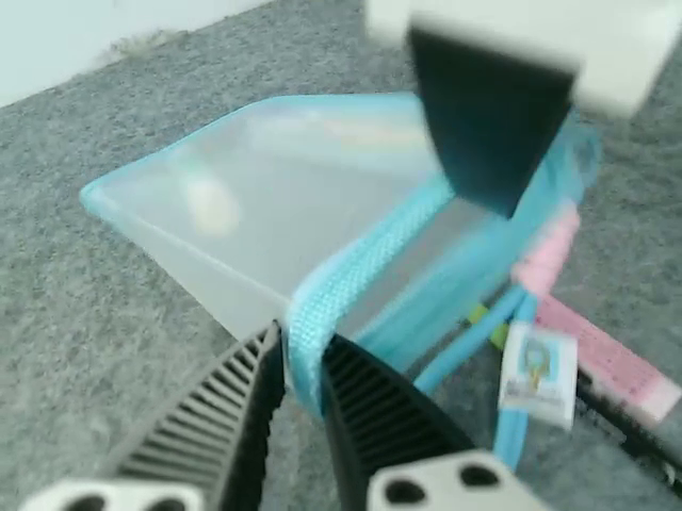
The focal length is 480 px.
1. How far is the spot at pixel (635, 260) located from the pouch at (268, 203), in meters? Tell me briefly.
About 0.152m apart.
2. what is distance of the pouch at (268, 203) to the camera
Use meters. Answer in a sentence.
It's about 0.217m away.
3. camera to the spot at pixel (635, 260) distance pls
Use meters. Tell me briefly.
0.187m from the camera.
4. How much distance separates the camera from the spot at pixel (18, 383), in meters? Tell me briefly.
Approximately 0.204m.
5. How far back from the lens is the spot at pixel (100, 372), in meters? Answer in a sentence.
It's roughly 0.201m from the lens.
6. The spot at pixel (317, 331) from the spot at pixel (68, 477), distance, in meters? Tell me briefly.
About 0.136m, straight-line.
7. Does the spot at pixel (317, 331) fall at a range of less than 0.07m from the camera? (Y/N)
N
8. Estimate how far the spot at pixel (18, 383) lies from the spot at pixel (208, 348) in the physical scene. Use meters. Answer in a sentence.
I get 0.084m.
